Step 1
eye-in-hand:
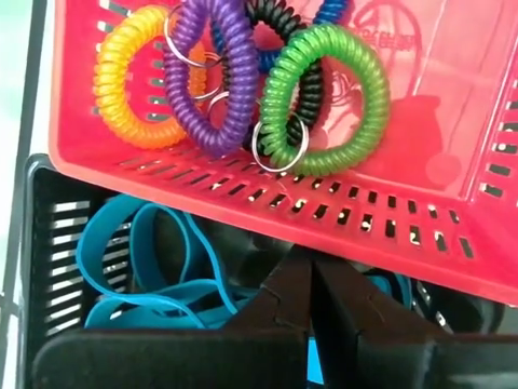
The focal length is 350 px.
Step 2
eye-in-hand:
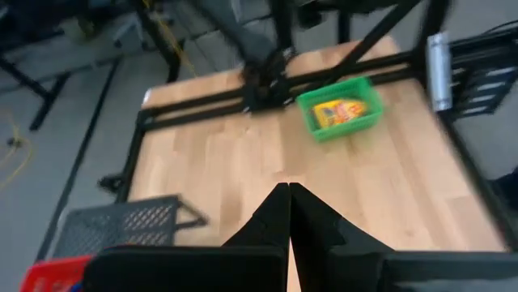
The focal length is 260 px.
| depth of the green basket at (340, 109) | 636 mm. |
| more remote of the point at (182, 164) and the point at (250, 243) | The point at (182, 164). |
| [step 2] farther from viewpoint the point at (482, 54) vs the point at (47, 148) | The point at (47, 148). |
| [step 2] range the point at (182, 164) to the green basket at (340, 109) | 423 mm. |
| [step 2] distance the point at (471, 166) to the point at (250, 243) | 600 mm. |
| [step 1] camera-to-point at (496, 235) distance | 110 mm. |
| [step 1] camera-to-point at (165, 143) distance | 138 mm. |
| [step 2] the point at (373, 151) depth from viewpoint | 570 mm. |
